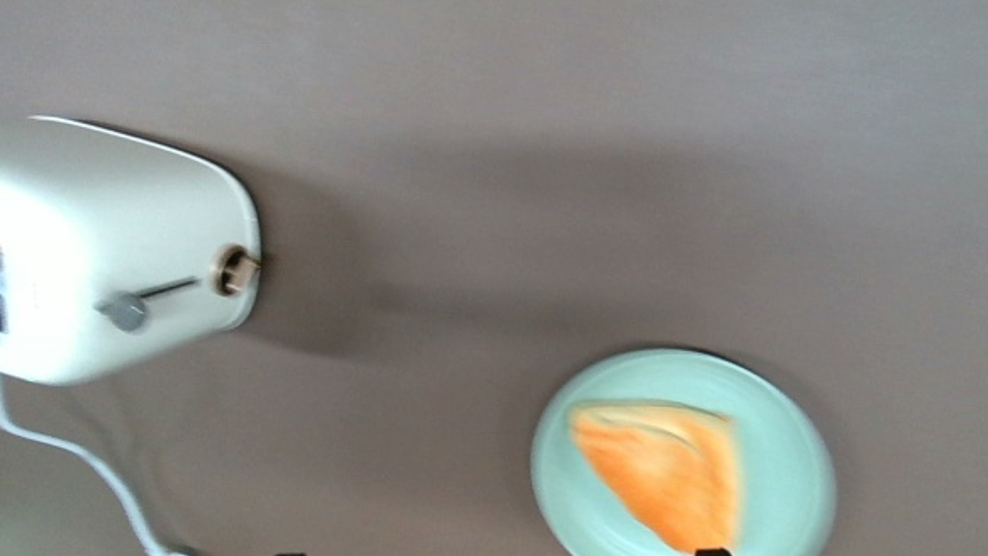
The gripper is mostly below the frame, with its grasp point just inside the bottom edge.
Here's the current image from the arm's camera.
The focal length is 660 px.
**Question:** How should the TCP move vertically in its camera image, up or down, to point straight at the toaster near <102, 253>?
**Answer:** up

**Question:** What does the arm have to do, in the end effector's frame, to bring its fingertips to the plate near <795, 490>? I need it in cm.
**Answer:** right: 17.6 centimeters, down: 9.8 centimeters, forward: 27.9 centimeters

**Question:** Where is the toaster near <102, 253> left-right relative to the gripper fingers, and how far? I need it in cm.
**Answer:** left: 24.8 centimeters

